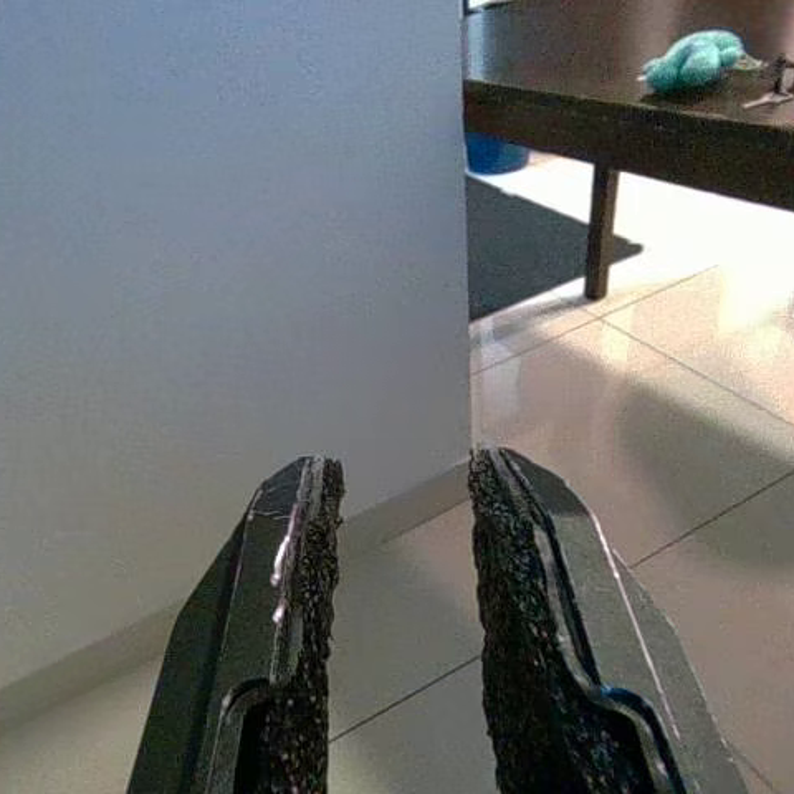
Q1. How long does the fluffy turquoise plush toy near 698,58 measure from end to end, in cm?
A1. 9.7

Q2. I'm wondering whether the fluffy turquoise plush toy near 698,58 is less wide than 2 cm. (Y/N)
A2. N.

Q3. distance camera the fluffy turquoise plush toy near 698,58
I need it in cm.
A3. 63.1

